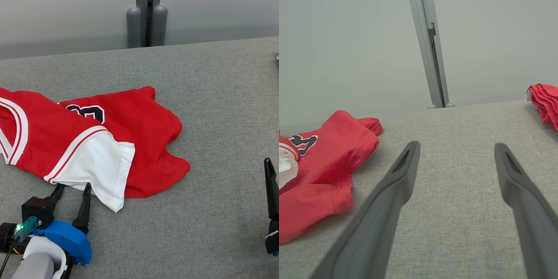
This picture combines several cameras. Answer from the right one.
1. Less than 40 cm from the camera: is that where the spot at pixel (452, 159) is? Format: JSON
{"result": true}
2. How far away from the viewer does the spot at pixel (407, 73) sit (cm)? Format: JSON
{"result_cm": 64}
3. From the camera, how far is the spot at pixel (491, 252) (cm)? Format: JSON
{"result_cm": 14}
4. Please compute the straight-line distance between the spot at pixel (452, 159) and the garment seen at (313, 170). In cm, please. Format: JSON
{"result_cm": 15}
